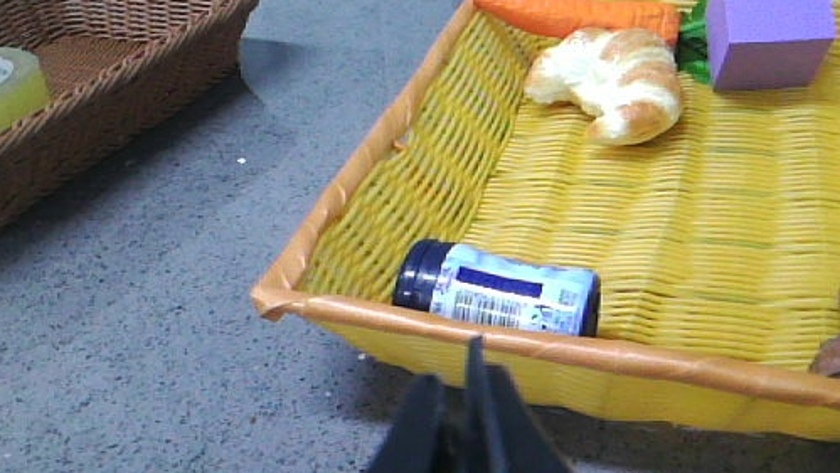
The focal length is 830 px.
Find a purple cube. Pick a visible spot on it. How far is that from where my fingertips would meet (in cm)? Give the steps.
Where the fingertips would meet: at (467, 435), depth ~ 11.7 cm
Purple cube: at (771, 24), depth ~ 48.2 cm
Ahead = object depth - fingertip depth = 48.2 - 11.7 = 36.5 cm
Right of the fingertips ~ 18.6 cm
Down from the fingertips ~ -13.8 cm
Total distance = sqrt(ahead**2 + right**2 + down**2) = sqrt(36.5**2 + 18.6**2 + (-13.8)**2) = 43.2 cm
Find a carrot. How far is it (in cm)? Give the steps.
Position in the image: (539, 12)
Opposite edges: (477, 8), (678, 25)
Span in the image = sqrt((678 - 477)**2 + (25 - 8)**2) = 202 px
True span ~ 13.1 cm
Depth = focal length * true span / span in the image = 830 * 13.1 / 202 = 53.8 cm
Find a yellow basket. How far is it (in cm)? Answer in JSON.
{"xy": [723, 231], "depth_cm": 42.0}
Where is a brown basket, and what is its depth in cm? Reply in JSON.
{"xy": [105, 49], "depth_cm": 68.1}
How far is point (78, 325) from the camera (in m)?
0.403
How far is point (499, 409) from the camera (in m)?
0.099
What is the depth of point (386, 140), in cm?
42.3
